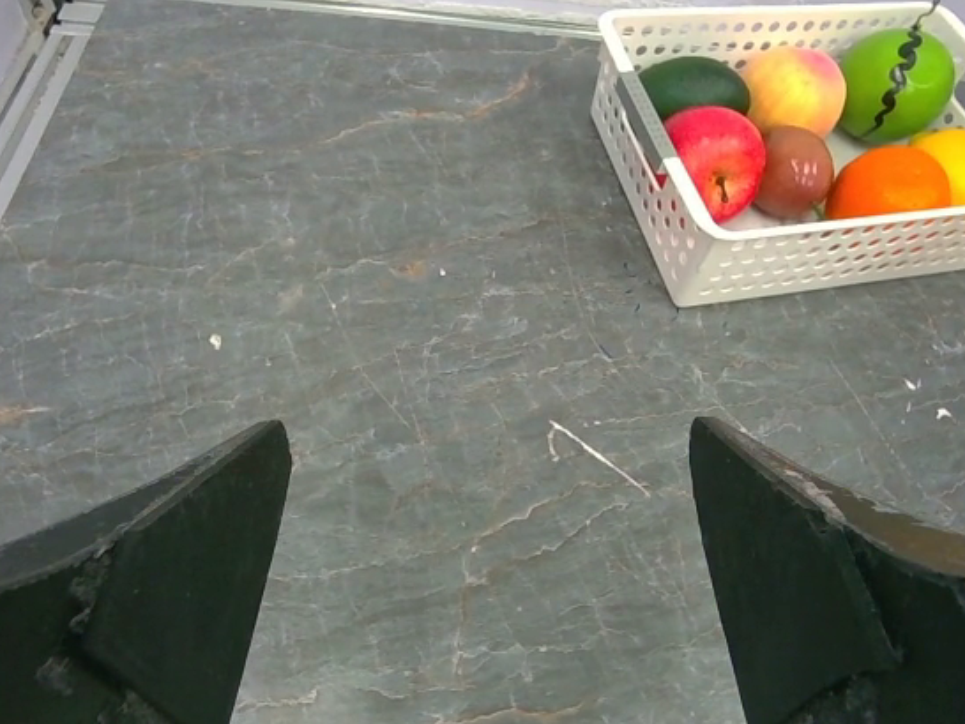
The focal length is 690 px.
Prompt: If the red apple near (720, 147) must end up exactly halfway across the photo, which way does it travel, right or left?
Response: left

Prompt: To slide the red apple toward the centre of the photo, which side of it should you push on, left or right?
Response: right

